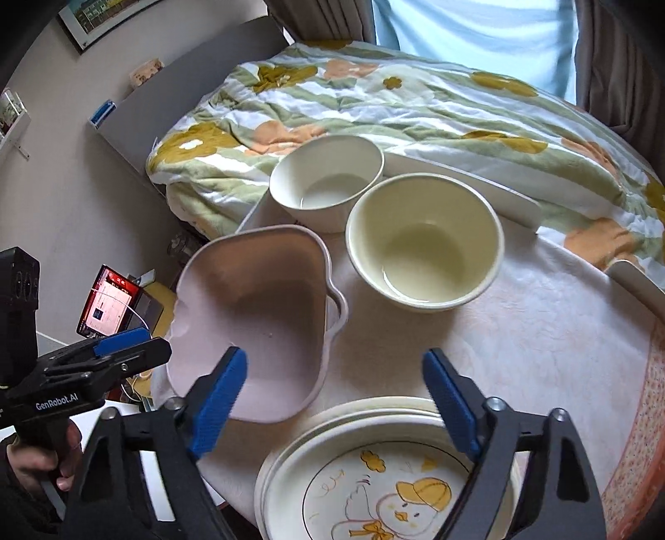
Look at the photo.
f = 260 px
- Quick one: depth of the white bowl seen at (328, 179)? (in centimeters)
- 25.7 cm
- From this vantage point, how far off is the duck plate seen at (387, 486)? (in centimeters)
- 12.1 cm
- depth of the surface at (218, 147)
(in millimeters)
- 557 mm
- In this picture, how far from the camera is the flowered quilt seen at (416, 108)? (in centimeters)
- 52.9 cm
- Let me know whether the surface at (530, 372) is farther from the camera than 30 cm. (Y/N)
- N
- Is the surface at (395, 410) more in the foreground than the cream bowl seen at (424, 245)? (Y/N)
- Y
